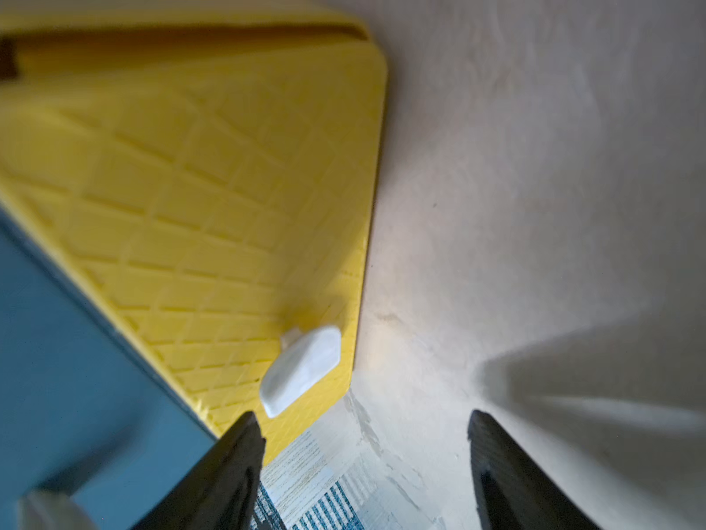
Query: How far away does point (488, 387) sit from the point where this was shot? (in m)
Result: 0.096 metres
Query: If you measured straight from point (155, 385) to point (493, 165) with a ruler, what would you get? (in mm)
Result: 102 millimetres
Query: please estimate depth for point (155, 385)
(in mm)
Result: 85 millimetres
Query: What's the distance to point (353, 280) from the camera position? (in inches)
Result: 4.6 inches
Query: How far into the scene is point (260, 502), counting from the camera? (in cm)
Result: 53.0 centimetres
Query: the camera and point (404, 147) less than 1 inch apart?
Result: no
